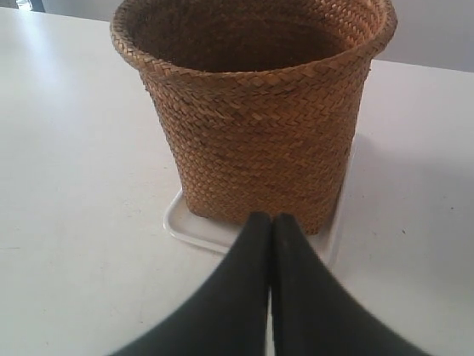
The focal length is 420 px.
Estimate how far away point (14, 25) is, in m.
0.92
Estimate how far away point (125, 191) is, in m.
0.53
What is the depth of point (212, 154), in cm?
38.8
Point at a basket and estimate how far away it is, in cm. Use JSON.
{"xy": [256, 110], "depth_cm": 33.5}
